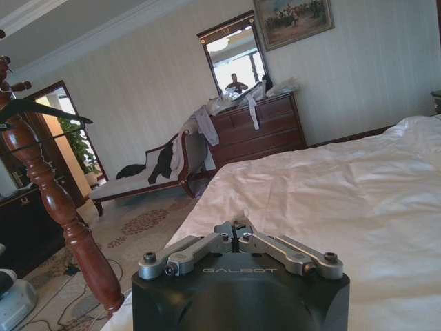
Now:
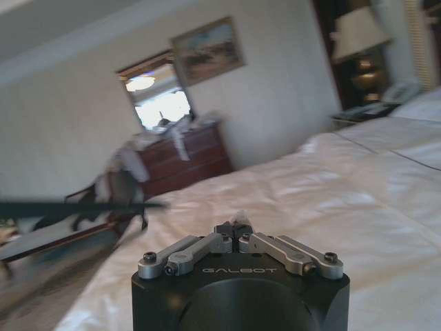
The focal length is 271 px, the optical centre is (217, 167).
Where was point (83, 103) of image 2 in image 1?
[165, 65]
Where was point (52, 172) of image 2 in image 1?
[134, 128]
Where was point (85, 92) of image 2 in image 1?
[167, 55]
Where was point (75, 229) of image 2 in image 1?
[151, 182]
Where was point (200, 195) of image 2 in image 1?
[273, 168]
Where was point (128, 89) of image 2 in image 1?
[208, 50]
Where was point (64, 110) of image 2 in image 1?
[148, 71]
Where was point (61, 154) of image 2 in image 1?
[143, 113]
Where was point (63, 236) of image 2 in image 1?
[141, 186]
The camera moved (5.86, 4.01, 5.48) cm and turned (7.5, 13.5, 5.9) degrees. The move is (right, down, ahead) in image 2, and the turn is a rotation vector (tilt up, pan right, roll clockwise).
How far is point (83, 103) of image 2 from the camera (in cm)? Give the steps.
In image 1: (165, 65)
Lens distortion: small
With the camera's turn undone = (165, 65) rotated by (-7.5, -13.5, -5.9) degrees = (89, 107)
Parallax in x = 89 - 83 = 6 px, too small to triangulate
Depth by eye: about 355.2 cm
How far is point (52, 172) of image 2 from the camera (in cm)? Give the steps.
In image 1: (134, 128)
Lens distortion: small
With the camera's turn undone = (134, 128) rotated by (-7.5, -13.5, -5.9) degrees = (56, 175)
Parallax in x = 56 - 52 = 4 px, too small to triangulate
Depth by eye: about 377.7 cm
